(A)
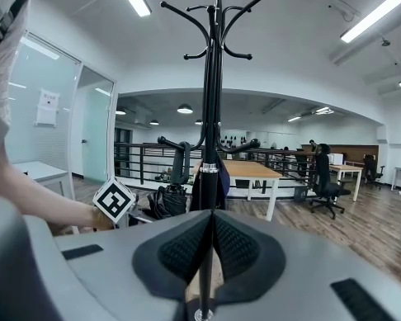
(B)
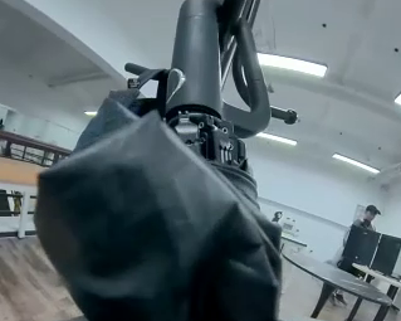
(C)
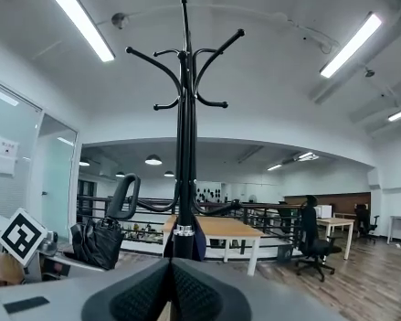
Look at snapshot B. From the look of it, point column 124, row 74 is 2.52 m from the camera.
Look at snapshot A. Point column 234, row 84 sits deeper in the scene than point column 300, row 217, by 0.48 m.
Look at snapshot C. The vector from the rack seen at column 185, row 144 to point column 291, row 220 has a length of 3.85 m.
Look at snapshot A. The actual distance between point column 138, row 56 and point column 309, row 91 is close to 3.87 m.
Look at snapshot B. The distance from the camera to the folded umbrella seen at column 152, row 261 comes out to 0.06 m.
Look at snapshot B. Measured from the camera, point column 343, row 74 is 2.93 m away.
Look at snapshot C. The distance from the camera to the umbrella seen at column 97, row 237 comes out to 0.17 m.
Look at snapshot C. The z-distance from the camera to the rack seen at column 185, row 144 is 0.34 m.
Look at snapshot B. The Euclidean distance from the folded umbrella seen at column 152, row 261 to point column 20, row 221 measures 2.19 m.
